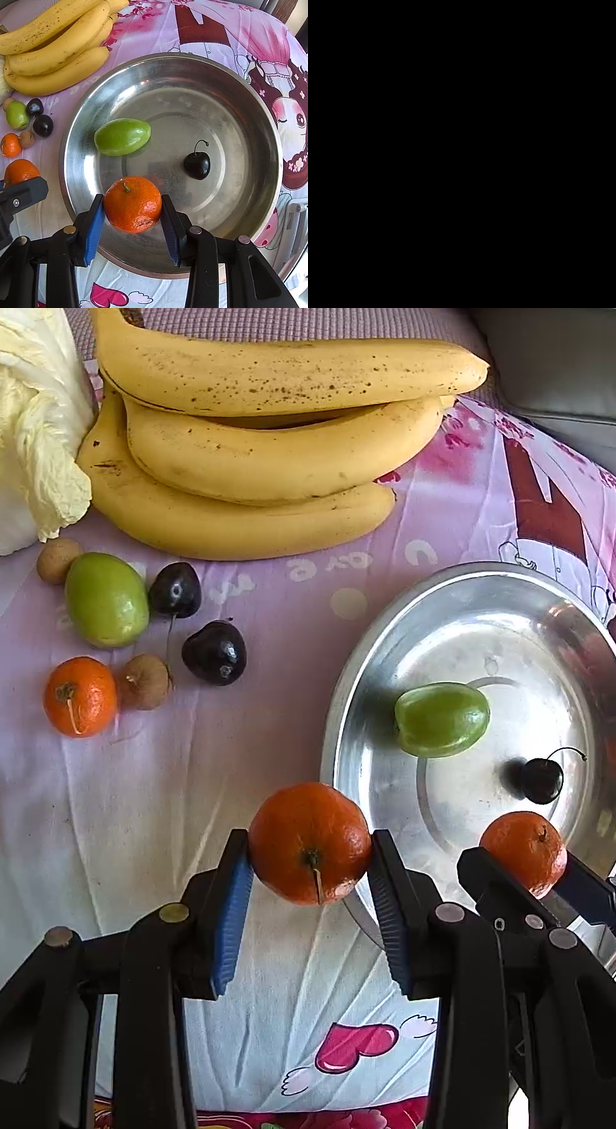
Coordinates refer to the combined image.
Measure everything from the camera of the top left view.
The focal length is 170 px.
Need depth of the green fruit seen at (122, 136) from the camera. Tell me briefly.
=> Roughly 6.3 inches.
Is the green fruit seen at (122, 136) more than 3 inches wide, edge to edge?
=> No
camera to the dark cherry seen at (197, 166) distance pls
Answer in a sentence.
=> The depth is 5.9 inches.
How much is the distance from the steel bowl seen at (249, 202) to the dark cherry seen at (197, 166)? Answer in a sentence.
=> I get 3.2 inches.
